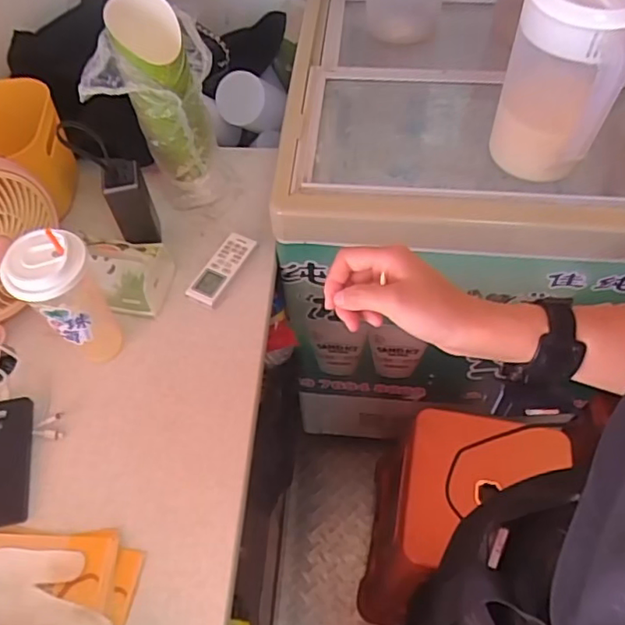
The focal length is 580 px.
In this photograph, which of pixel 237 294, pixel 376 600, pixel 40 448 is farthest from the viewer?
pixel 376 600

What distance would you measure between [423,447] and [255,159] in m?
0.57

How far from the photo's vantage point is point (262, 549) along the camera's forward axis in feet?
3.28

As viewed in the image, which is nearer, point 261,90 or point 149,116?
point 149,116

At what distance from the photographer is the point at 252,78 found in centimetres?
95.5

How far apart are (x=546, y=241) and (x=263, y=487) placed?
2.019 feet

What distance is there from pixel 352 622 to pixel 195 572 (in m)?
0.81

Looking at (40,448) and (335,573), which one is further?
(335,573)

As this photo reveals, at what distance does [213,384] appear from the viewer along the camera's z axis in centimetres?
74.3

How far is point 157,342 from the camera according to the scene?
30.46 inches

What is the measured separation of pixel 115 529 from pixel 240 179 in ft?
1.79

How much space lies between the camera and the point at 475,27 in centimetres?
99.2

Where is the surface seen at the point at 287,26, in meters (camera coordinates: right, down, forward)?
(-0.049, -0.561, 1.116)

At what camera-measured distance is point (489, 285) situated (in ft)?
2.71

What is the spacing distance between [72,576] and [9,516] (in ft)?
0.37

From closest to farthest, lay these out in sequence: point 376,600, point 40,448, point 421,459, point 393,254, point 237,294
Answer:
point 393,254 < point 40,448 < point 237,294 < point 421,459 < point 376,600

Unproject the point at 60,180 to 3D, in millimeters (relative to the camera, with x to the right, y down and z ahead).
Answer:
(-379, -199, 865)

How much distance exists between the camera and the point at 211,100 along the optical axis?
3.227 ft

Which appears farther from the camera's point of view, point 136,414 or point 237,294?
point 237,294

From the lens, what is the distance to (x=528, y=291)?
2.729 ft

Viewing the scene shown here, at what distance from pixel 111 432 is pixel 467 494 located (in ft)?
2.03

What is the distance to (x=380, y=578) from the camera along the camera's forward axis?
118.4 centimetres

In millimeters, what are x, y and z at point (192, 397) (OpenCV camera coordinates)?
(-150, 106, 729)
